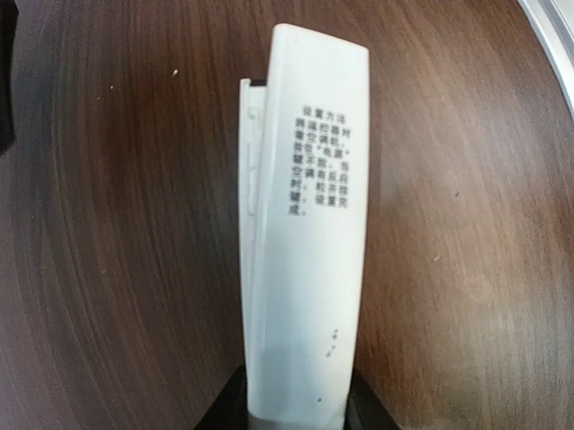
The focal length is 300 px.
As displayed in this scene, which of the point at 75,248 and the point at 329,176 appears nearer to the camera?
the point at 329,176

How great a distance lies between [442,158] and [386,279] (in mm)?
45

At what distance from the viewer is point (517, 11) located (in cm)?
8.0

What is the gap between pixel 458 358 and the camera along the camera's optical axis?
0.297 ft

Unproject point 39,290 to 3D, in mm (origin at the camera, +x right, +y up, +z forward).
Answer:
(-163, -43, 143)

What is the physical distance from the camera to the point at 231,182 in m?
0.109

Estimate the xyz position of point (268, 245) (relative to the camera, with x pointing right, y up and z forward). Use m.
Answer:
(-0.006, -0.005, 0.066)

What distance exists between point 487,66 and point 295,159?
0.086m

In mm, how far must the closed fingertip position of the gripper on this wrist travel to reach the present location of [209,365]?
42

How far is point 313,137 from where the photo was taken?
0.225 feet

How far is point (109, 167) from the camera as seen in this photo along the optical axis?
0.407 ft

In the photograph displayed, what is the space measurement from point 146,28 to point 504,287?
19.7 centimetres

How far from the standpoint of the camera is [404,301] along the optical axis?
9.5cm

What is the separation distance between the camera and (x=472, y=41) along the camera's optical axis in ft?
0.285

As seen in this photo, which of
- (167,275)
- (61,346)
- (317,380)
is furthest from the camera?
(61,346)

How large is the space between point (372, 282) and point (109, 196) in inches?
4.76

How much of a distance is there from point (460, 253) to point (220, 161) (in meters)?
0.092

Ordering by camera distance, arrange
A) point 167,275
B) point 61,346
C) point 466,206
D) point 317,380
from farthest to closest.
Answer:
point 61,346
point 167,275
point 466,206
point 317,380

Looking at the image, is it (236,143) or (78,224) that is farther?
(78,224)

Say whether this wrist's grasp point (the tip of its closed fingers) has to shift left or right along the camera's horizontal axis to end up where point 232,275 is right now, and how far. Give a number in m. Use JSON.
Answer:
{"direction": "left", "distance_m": 0.024}

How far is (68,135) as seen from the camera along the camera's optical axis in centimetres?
13.3

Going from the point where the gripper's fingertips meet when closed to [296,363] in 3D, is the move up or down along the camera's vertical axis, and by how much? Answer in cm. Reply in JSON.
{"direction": "up", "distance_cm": 2.0}

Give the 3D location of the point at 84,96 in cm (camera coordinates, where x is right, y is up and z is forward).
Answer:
(-11.7, 7.1, 13.0)

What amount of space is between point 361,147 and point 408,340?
6.8cm

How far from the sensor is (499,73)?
0.279 ft

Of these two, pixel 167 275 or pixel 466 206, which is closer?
pixel 466 206

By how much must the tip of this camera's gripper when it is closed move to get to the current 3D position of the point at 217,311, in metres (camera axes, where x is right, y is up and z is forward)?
(-0.031, 0.019, 0.018)
